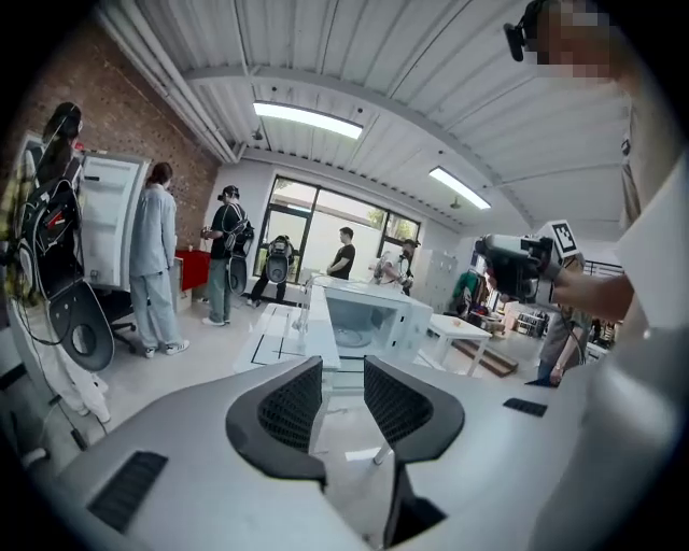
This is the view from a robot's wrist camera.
Prompt: How far is it from the spot at pixel x=362, y=145 over to the spot at pixel x=394, y=187 in m? Return JSON.
Response: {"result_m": 1.34}

Prompt: Which is further off, the spot at pixel x=243, y=358 or the spot at pixel x=261, y=305? Return JSON.
Response: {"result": "spot at pixel x=261, y=305"}

Prompt: Which has more distance from the camera: the spot at pixel x=457, y=180 or the spot at pixel x=394, y=187? Return JSON.
Response: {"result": "spot at pixel x=394, y=187"}

